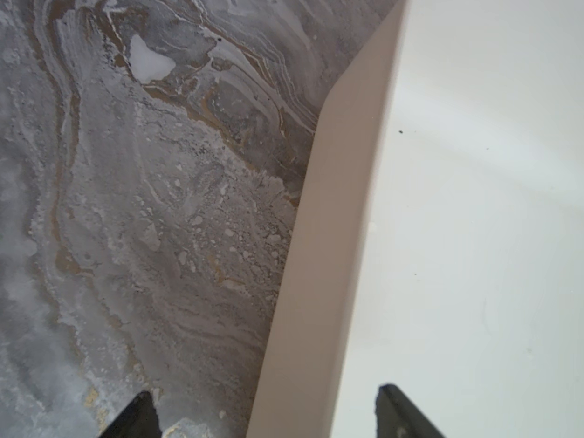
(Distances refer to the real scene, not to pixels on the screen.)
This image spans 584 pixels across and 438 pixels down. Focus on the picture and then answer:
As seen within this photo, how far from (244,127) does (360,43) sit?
8.6 centimetres

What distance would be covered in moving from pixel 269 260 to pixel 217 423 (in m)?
0.071

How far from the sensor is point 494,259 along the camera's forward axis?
0.187 m

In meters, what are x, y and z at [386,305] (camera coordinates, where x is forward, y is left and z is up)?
(0.164, -0.047, -0.042)

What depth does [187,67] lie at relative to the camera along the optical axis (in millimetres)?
145

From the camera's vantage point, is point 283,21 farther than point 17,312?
Yes

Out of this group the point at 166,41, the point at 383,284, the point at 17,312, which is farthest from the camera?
the point at 383,284

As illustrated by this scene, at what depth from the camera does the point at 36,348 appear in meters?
0.114

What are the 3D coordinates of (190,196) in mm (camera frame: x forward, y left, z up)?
(141, 47, 10)

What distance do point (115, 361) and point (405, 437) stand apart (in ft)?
0.362

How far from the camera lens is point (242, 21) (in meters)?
0.158

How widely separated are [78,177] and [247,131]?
0.077m

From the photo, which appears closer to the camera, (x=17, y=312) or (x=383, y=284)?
(x=17, y=312)

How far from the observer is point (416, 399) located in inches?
6.56

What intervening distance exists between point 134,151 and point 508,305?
214 millimetres

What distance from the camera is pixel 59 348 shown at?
0.117 meters

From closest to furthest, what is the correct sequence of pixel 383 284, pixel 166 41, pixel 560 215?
pixel 166 41, pixel 383 284, pixel 560 215

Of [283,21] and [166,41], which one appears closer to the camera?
[166,41]

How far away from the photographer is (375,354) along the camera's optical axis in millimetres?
161

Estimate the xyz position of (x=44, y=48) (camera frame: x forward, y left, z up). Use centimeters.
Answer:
(12.4, 10.4, 6.7)

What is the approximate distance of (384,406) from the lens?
0.293 feet

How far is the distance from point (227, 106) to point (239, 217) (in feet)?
0.167

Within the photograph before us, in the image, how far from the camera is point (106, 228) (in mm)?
127
